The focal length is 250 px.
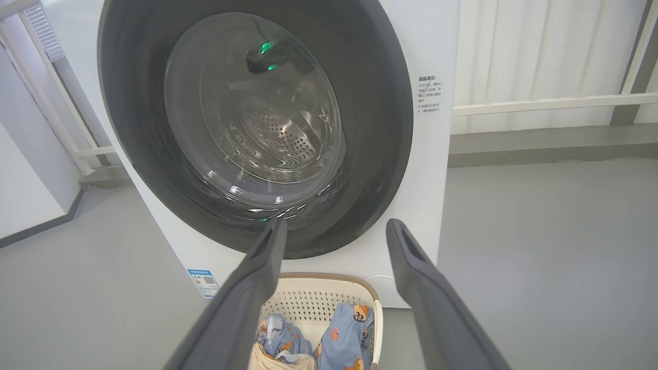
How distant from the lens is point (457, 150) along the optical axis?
1.168 meters

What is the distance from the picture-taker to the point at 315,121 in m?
0.417

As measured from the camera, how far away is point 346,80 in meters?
0.318

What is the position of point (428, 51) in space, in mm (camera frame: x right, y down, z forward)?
(129, -192, 314)

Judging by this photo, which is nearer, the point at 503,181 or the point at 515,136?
the point at 503,181

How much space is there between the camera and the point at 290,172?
1.624 ft

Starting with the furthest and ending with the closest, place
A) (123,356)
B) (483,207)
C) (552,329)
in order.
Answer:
(483,207)
(123,356)
(552,329)

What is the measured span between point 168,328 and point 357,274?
0.530 meters

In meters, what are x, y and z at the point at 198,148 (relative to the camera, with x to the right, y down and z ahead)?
(-0.236, -0.101, 0.466)

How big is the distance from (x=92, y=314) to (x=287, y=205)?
0.763 metres

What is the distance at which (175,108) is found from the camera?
423mm

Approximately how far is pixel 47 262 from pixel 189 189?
3.625 feet

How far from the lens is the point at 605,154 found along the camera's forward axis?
3.341ft

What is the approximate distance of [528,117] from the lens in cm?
126.4

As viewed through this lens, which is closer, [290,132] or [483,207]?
[290,132]

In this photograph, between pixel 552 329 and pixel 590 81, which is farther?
pixel 590 81

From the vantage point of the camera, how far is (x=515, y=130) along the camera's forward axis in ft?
4.214

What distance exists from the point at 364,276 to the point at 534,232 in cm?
59.7

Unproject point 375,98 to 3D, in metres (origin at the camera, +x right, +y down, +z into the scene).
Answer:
(0.059, -0.130, 0.310)

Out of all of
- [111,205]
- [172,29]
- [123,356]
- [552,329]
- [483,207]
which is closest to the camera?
[172,29]

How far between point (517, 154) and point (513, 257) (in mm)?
634

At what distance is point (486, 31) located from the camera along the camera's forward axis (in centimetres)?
105.0

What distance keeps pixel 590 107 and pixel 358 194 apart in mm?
1549
